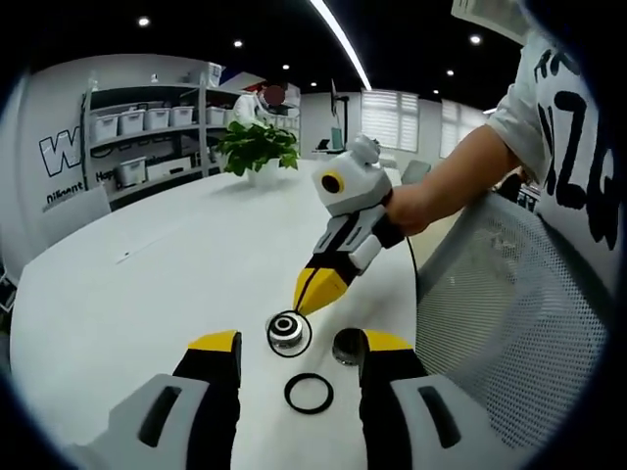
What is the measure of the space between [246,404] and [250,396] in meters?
0.011

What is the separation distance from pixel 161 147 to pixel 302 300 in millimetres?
2896

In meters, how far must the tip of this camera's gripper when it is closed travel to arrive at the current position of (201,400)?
0.081

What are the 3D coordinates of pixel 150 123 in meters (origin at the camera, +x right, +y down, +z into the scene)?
(-1.558, -1.126, 1.356)

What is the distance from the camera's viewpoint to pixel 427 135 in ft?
14.109

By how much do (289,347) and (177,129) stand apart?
2379mm

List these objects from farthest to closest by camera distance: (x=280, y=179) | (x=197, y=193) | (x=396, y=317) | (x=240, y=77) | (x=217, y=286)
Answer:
1. (x=240, y=77)
2. (x=280, y=179)
3. (x=197, y=193)
4. (x=217, y=286)
5. (x=396, y=317)

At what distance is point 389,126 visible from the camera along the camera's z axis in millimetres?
4599

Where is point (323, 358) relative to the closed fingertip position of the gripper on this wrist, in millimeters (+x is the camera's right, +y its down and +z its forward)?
(13, 72, 81)

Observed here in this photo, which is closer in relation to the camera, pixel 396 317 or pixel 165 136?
pixel 396 317

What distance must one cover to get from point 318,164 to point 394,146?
13.819 feet

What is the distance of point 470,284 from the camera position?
0.205 metres

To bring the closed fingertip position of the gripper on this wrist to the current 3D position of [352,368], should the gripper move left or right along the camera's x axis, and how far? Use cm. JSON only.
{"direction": "right", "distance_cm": 4.2}

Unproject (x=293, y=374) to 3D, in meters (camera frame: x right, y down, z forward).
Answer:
(-0.015, 0.139, 0.178)

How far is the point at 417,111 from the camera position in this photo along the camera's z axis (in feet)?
13.532

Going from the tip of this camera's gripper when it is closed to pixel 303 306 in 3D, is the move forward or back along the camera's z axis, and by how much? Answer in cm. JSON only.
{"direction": "forward", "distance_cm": 6.1}

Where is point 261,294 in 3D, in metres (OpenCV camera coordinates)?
(-0.069, 0.082, 0.288)

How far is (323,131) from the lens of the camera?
491.2 cm

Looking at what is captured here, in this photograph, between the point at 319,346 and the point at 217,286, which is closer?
the point at 319,346

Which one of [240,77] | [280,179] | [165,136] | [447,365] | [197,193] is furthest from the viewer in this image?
[240,77]

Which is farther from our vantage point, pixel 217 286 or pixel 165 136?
pixel 165 136

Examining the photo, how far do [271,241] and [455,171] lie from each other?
0.365 m

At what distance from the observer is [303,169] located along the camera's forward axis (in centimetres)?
134.9

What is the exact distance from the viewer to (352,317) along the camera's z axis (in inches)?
9.90

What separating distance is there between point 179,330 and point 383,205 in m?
0.294

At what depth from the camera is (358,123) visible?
481.6 cm

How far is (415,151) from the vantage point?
4.622m
